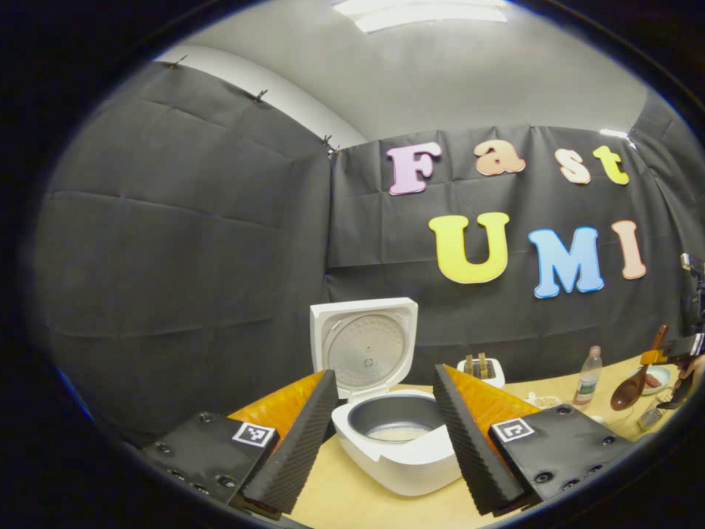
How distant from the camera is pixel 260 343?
2.710 feet

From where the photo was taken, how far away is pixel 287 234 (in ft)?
3.527

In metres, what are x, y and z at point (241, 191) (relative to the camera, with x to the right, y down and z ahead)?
(-0.470, -0.343, 0.862)

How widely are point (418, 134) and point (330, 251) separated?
38.37 inches

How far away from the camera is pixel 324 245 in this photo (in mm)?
1299

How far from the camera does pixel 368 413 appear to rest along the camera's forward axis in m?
0.471

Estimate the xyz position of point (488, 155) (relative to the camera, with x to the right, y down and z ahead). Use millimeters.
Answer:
(678, -646, 931)

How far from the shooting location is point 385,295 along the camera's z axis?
1.057 m

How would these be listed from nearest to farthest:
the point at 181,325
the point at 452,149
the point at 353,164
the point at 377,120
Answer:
1. the point at 181,325
2. the point at 452,149
3. the point at 353,164
4. the point at 377,120

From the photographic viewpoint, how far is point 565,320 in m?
0.630

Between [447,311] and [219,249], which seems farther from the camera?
[447,311]

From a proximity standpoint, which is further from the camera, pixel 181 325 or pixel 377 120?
pixel 377 120

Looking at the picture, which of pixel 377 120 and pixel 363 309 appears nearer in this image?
pixel 363 309

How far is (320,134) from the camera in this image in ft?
5.106

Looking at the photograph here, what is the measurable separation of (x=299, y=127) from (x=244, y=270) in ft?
3.715

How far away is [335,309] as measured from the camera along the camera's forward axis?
0.463 meters

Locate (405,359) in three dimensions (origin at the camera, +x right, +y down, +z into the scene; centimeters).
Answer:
(13.3, 28.5, 55.8)

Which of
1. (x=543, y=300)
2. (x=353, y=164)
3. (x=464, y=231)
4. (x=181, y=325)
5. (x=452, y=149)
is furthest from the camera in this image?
(x=353, y=164)

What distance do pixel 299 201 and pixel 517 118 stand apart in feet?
8.949

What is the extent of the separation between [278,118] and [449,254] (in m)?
1.297

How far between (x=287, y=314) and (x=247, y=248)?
0.363 m

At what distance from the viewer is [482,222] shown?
0.896m

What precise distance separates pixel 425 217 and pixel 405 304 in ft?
2.197
